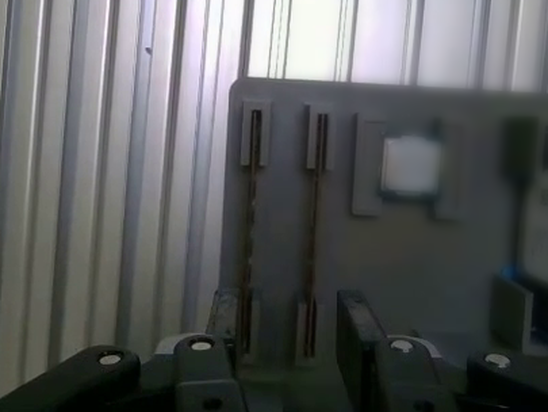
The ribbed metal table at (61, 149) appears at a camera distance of 12.5 inches.
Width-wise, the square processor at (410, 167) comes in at 1.3 inches.
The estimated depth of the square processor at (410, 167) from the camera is 11.7 inches.
